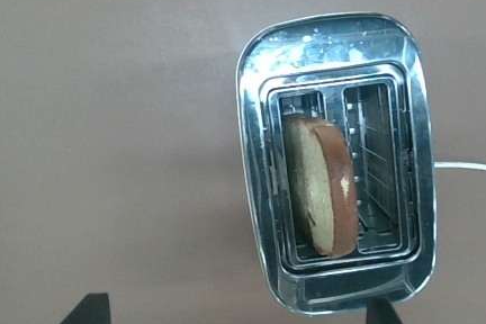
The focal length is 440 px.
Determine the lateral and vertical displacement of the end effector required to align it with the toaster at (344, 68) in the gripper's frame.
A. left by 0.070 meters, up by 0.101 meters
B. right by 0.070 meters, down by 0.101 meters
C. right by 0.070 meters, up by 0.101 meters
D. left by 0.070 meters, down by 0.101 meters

C

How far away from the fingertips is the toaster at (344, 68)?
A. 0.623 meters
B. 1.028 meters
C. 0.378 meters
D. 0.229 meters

D

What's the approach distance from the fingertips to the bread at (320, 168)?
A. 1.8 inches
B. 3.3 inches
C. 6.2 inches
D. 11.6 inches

C

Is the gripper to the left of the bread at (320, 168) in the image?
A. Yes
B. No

A

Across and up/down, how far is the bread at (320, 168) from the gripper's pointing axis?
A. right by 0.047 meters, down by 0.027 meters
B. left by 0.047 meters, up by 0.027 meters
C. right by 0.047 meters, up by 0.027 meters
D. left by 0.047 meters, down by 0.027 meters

C

